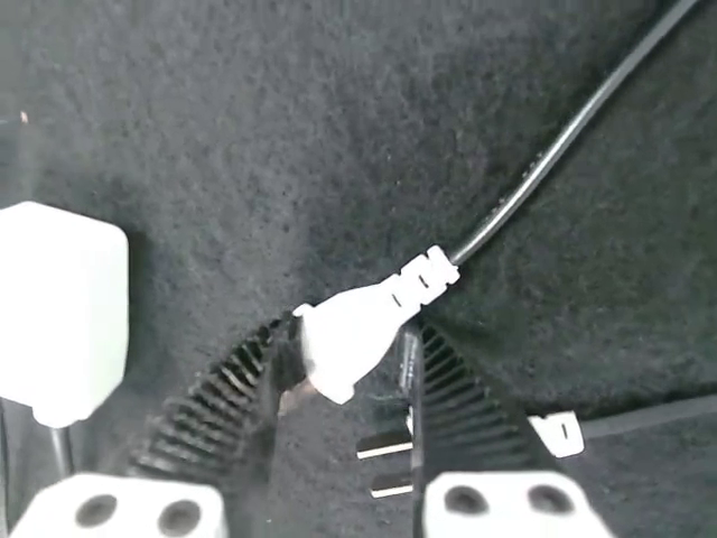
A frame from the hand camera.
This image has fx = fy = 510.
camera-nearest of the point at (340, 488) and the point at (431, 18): The point at (431, 18)
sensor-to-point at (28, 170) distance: 12.7cm
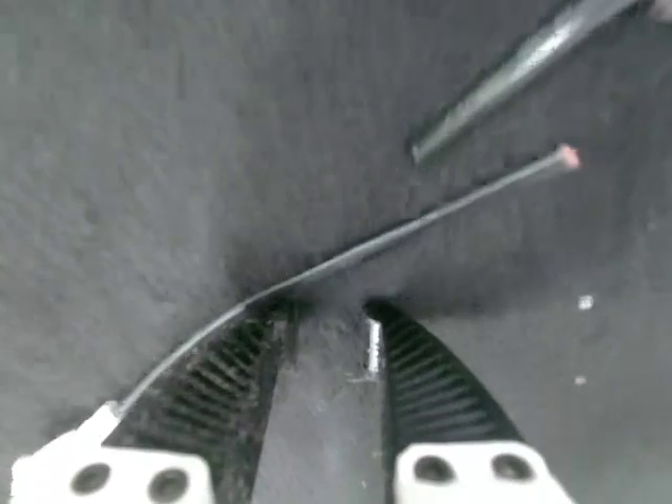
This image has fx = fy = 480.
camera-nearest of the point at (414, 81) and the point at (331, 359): The point at (414, 81)
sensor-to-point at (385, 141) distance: 9.3cm
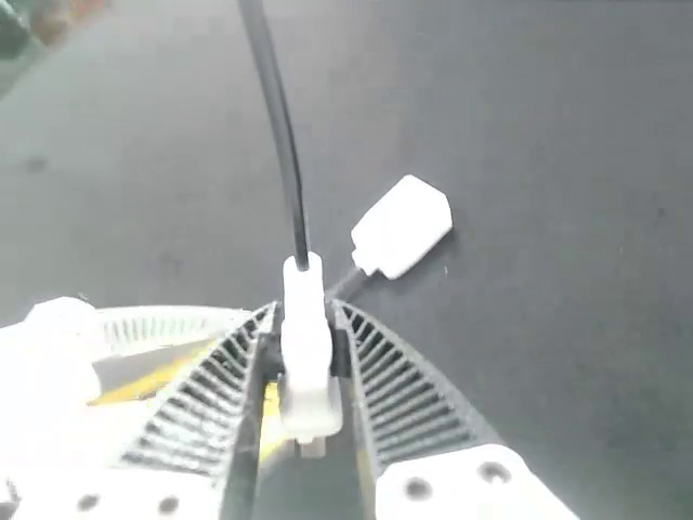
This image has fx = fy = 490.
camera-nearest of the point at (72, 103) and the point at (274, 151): The point at (274, 151)
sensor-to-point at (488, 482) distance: 7.5cm
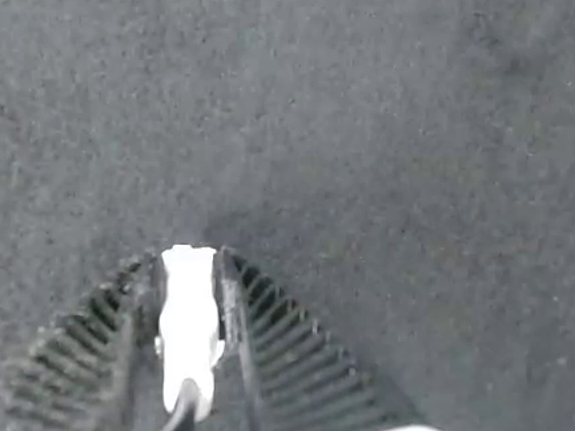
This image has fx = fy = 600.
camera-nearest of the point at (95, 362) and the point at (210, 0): The point at (95, 362)
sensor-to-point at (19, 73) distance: 12.5cm
